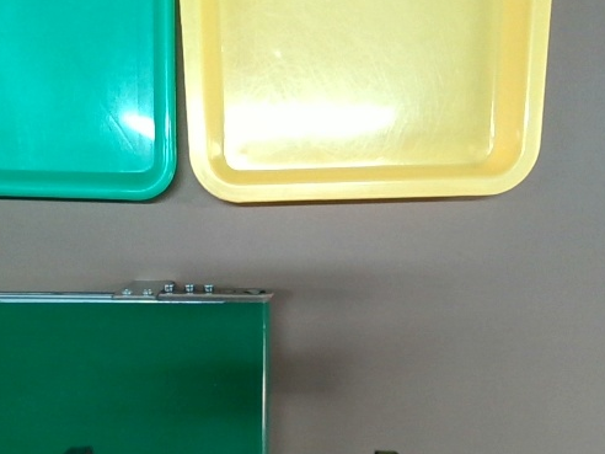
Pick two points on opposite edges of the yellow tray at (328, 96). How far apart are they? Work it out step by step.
True size ≈ 26.4 cm
Edge pixels: (187, 97), (542, 97)
Size in the image = 542 - 187 = 355 px
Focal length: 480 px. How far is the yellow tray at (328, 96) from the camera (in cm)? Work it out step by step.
Depth = focal length × true size / size in the image = 480 × 26.4 / 355 = 35.7 cm
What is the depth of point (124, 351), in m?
0.347
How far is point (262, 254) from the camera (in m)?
0.401
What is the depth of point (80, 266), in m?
0.405
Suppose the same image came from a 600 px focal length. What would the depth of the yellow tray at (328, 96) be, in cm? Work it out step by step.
Depth = focal length × true size / size in the image = 600 × 26.4 / 355 = 44.6 cm
